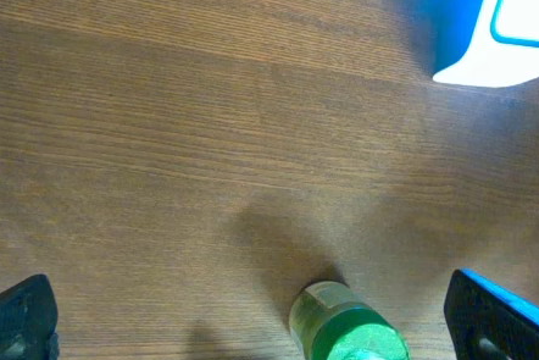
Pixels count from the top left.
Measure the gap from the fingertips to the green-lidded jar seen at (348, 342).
21.0 centimeters
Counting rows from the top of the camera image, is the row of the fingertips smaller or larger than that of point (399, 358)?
smaller
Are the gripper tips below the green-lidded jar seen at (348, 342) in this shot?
no
